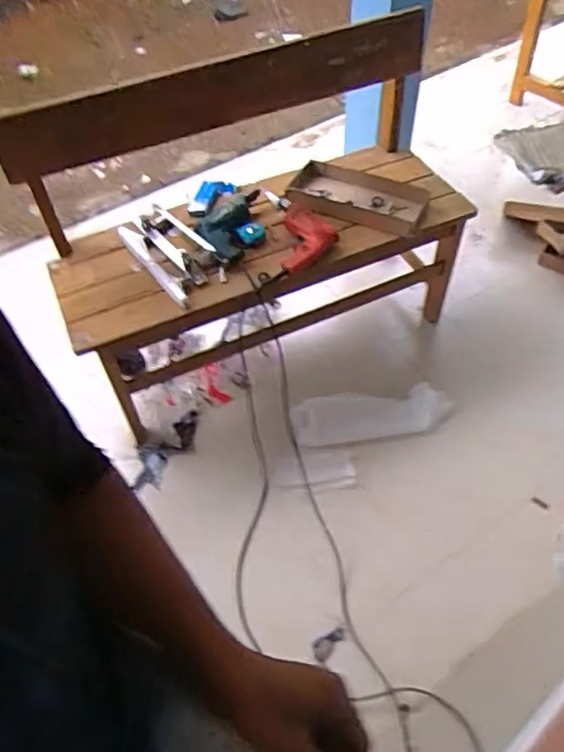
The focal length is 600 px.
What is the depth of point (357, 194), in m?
1.611
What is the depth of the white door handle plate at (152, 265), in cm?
149.9
